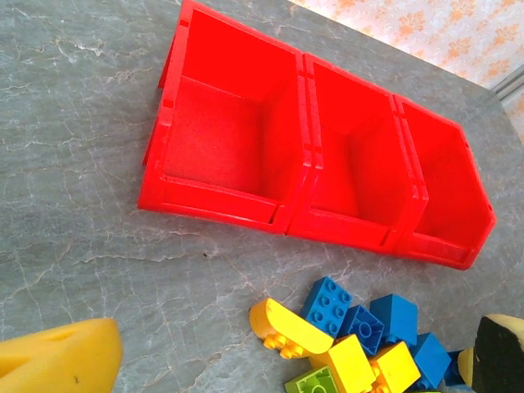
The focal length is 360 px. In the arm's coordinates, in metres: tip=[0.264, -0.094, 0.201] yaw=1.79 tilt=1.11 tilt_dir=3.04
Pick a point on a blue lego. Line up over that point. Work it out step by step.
Blue lego: at (327, 301)
Going straight down, the gripper lands at: (141, 392)
Offset right in the picture: about 0.135 m
Offset up in the picture: about 0.073 m
Picture right, in the arm's axes = (cos(yaw), sin(yaw)) = (cos(1.79), sin(1.79)) = (-0.217, 0.976)
Picture up, in the arm's axes = (-sin(yaw), cos(yaw)) = (-0.976, -0.217)
Move = offset right * picture right + offset up * picture up = 0.135 * (-0.217, 0.976) + 0.073 * (-0.976, -0.217) = (-0.101, 0.116) m
Target = tip + move = (0.264, -0.094) + (-0.101, 0.116) = (0.163, 0.022) m
Distance to move = sqrt((-0.101)^2 + 0.116^2) = 0.154 m
Lined up to begin with (within 0.02 m)? 0.154 >= 0.02, so no
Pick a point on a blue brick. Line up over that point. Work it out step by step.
Blue brick: at (395, 311)
Going straight down, the gripper lands at: (141, 392)
Offset right in the picture: about 0.201 m
Offset up in the picture: about 0.072 m
Picture right, in the arm's axes = (cos(yaw), sin(yaw)) = (cos(1.79), sin(1.79)) = (-0.217, 0.976)
Picture up, in the arm's axes = (-sin(yaw), cos(yaw)) = (-0.976, -0.217)
Move = offset right * picture right + offset up * picture up = 0.201 * (-0.217, 0.976) + 0.072 * (-0.976, -0.217) = (-0.114, 0.181) m
Target = tip + move = (0.264, -0.094) + (-0.114, 0.181) = (0.150, 0.087) m
Distance to move = sqrt((-0.114)^2 + 0.181^2) = 0.214 m
Lined up to begin with (within 0.02 m)? 0.214 >= 0.02, so no
